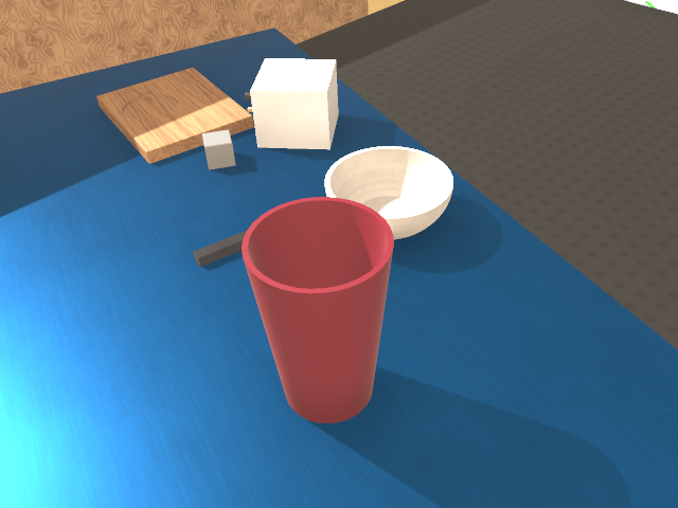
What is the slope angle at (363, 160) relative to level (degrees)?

79

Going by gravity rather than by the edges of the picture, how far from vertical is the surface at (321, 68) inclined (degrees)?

90

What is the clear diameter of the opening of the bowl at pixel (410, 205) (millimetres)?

85

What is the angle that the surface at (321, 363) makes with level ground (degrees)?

84

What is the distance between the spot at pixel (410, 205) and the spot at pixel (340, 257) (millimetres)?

168

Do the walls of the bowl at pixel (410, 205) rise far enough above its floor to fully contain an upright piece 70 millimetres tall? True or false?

false

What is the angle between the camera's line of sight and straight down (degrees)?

50

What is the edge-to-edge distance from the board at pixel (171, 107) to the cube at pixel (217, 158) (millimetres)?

19

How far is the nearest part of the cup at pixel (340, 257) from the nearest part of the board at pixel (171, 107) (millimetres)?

264

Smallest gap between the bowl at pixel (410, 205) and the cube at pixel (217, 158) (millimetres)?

102

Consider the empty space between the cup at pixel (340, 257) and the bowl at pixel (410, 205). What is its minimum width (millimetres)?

89

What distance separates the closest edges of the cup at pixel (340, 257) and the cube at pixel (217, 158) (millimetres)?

223

